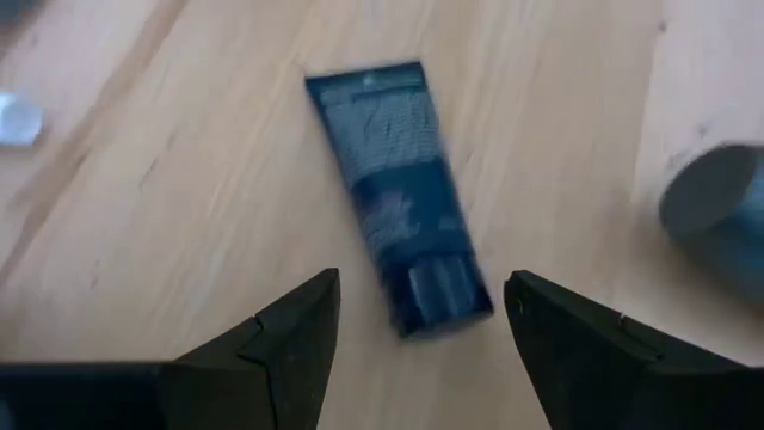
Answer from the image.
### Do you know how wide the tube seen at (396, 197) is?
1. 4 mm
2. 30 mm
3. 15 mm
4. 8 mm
2

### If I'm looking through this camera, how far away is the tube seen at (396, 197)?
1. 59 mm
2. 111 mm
2

